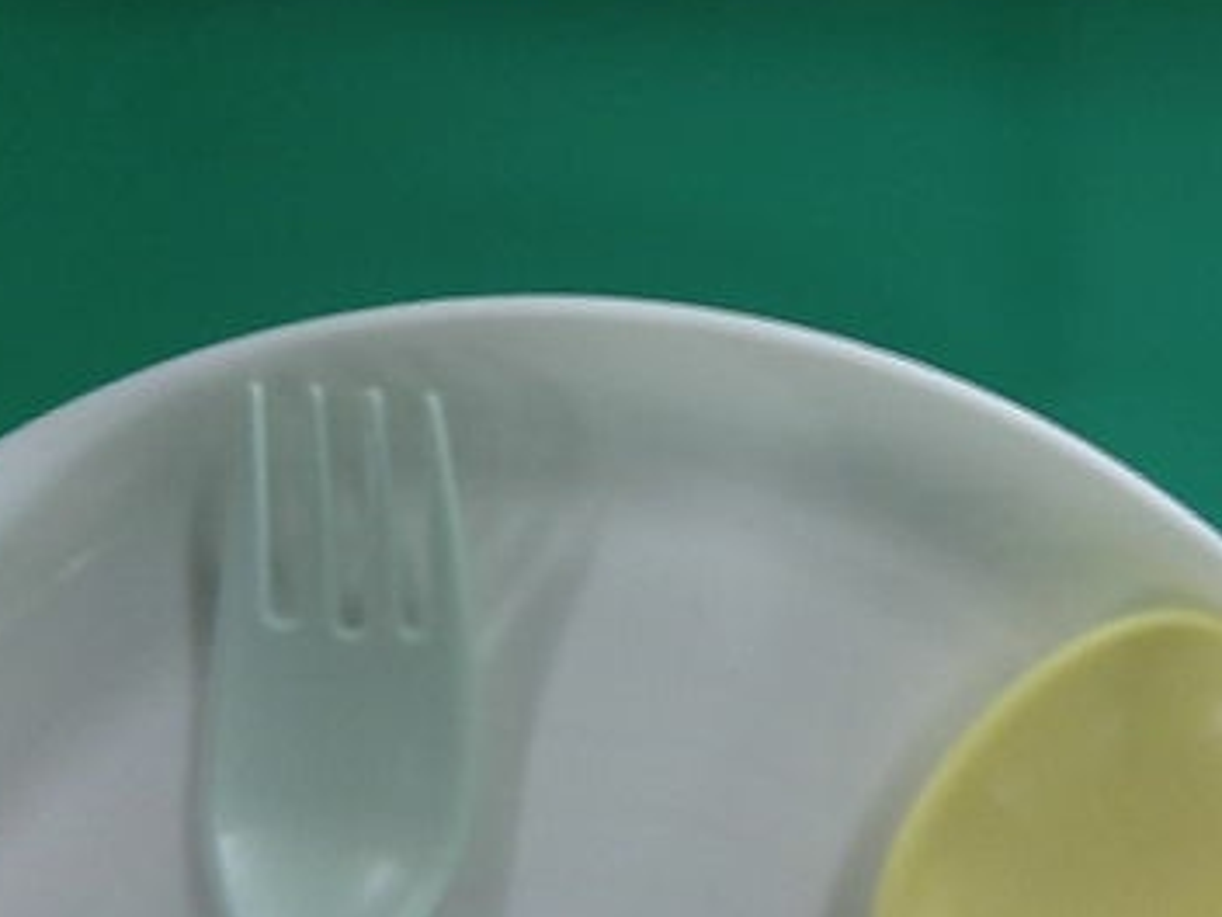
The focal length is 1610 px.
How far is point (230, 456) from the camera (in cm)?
14.9
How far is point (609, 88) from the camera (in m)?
0.158
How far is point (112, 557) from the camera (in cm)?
15.1
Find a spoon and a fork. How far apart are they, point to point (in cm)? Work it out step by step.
Spoon: at (1074, 901), depth: about 14.8 cm
Fork: at (335, 776), depth: about 15.3 cm
Gap across the image: about 7.0 cm
Depth gap = 15.3 - 14.8 = 0.5 cm
Straight-line distance = sqrt(gap across the image^2 + depth gap^2) = sqrt(7.0^2 + 0.5^2) = 7.0 cm
